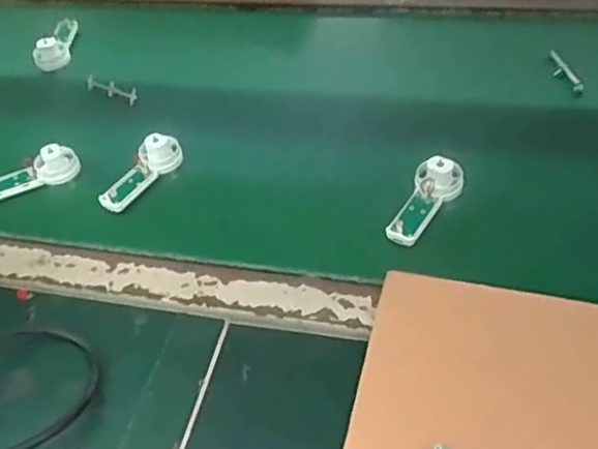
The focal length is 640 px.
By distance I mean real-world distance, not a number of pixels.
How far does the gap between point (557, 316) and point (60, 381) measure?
0.361 meters

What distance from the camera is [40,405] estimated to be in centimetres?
45.0

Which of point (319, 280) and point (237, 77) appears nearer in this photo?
point (319, 280)

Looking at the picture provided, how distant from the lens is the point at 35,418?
1.454 feet

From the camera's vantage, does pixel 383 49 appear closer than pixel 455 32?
No

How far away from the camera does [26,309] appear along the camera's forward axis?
50.9 cm

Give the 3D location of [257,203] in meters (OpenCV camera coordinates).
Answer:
(-0.052, -0.026, 0.794)

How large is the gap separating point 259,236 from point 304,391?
391 mm

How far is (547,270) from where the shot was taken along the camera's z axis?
0.774 meters

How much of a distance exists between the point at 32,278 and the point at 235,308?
0.584 ft

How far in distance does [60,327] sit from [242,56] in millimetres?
491

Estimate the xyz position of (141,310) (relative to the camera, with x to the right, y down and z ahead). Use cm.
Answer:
(-12.3, 6.7, 49.5)

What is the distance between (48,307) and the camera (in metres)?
0.507

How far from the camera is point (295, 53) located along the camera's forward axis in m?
0.841

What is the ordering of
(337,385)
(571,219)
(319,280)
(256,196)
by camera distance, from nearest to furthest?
1. (337,385)
2. (319,280)
3. (571,219)
4. (256,196)

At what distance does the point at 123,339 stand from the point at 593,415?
14.11 inches

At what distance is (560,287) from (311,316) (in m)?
0.439

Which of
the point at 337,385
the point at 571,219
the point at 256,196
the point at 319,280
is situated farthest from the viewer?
the point at 256,196

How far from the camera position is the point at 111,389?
0.451m

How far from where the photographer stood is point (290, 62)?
0.848 meters

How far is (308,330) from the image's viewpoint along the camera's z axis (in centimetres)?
46.5

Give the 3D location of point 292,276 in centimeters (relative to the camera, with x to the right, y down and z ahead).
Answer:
(-0.5, 4.1, 50.3)

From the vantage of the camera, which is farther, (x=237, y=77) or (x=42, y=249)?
(x=237, y=77)
